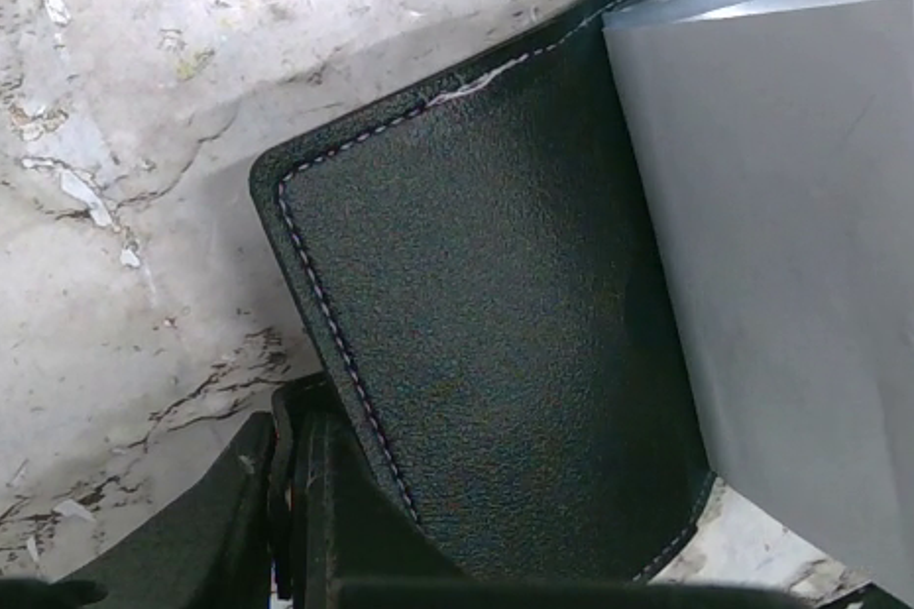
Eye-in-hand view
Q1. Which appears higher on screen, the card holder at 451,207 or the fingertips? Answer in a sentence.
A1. In the frame, the card holder at 451,207 appears higher than the fingertips.

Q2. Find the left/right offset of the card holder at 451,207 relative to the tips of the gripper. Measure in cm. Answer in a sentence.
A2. The TCP must translate sideways to align with the card holder at 451,207, by 2.8 centimetres to the right.

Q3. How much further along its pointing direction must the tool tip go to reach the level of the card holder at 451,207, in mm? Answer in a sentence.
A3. The approach depth from the fingertips to the card holder at 451,207 is about 29 millimetres.

